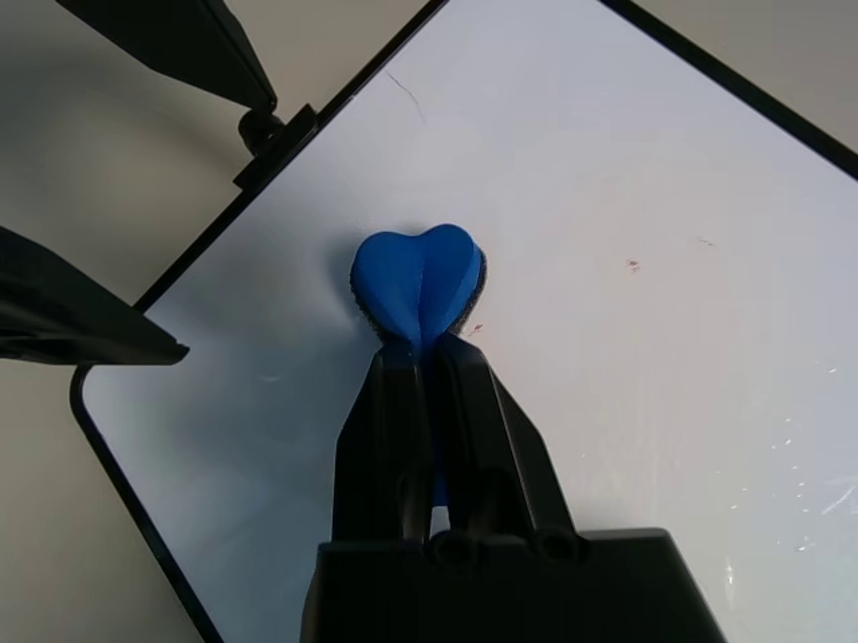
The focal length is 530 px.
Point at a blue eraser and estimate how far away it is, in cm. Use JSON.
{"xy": [417, 276], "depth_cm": 14.1}
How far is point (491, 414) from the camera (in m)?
0.098
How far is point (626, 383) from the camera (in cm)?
16.4
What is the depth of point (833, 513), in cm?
14.9
